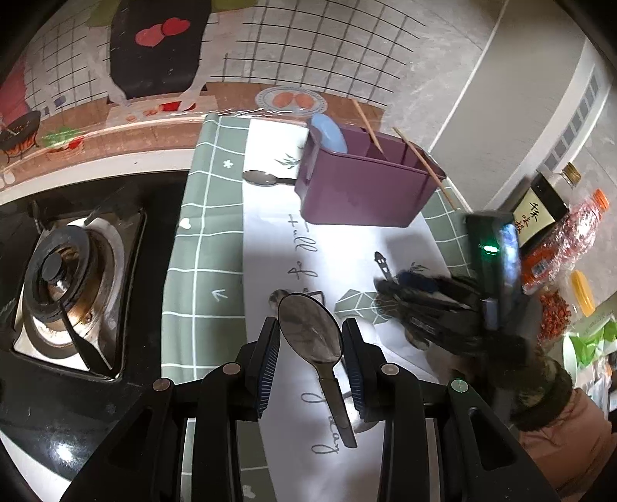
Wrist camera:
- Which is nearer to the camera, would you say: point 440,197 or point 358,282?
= point 358,282
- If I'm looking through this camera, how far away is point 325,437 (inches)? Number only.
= 6
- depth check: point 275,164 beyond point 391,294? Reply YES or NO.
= YES
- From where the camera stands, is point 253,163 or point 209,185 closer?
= point 209,185
